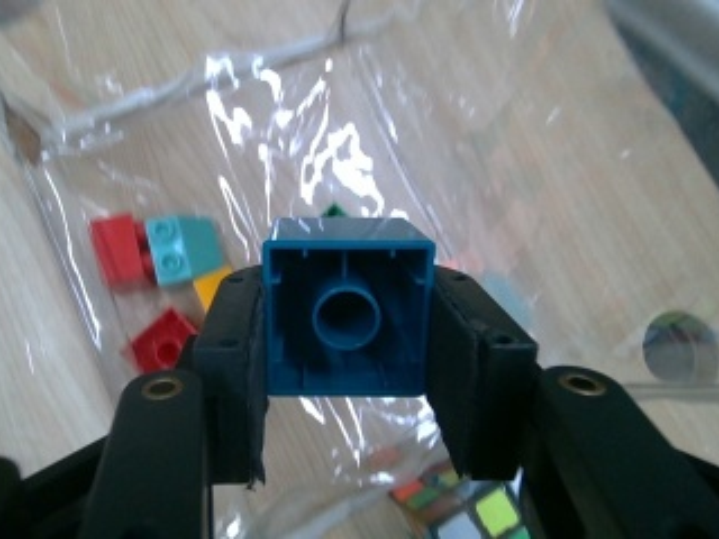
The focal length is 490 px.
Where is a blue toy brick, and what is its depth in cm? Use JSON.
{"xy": [183, 236], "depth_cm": 23.1}
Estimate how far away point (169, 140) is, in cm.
27.1
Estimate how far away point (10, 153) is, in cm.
25.8
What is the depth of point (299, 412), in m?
0.250
